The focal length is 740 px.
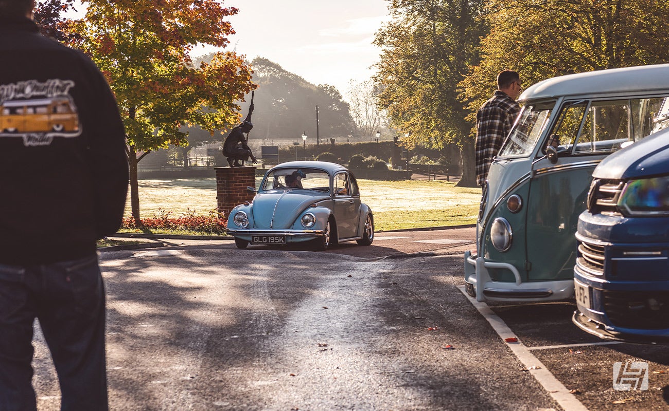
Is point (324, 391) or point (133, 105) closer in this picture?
point (324, 391)

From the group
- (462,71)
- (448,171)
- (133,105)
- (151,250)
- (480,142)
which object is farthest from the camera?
(448,171)

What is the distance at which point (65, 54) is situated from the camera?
277 cm

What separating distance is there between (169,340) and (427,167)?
6782 cm

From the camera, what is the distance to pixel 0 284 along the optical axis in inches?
104

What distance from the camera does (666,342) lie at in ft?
14.2

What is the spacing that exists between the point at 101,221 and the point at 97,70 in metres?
0.59

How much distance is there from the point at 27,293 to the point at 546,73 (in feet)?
110

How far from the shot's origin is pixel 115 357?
5.57 m

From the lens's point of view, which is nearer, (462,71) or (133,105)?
(133,105)

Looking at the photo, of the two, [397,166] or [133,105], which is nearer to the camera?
[133,105]

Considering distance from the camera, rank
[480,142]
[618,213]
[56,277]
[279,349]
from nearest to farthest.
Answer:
[56,277]
[618,213]
[279,349]
[480,142]

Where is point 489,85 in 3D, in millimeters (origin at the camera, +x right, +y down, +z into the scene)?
(8028, -6217, 38438)

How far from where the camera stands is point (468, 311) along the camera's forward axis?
727cm

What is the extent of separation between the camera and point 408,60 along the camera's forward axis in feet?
184

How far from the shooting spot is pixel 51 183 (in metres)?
2.69

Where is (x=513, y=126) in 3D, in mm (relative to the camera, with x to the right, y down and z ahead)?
(1735, -769, 7188)

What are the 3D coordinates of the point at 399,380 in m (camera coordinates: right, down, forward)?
(0.43, 1.16, 4.91)

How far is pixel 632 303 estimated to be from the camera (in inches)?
173

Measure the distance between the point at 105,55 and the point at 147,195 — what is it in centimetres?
2365

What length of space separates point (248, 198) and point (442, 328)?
15.0 meters

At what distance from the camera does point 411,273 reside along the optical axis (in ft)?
33.2

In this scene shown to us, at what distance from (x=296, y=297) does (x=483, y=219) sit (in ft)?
7.89
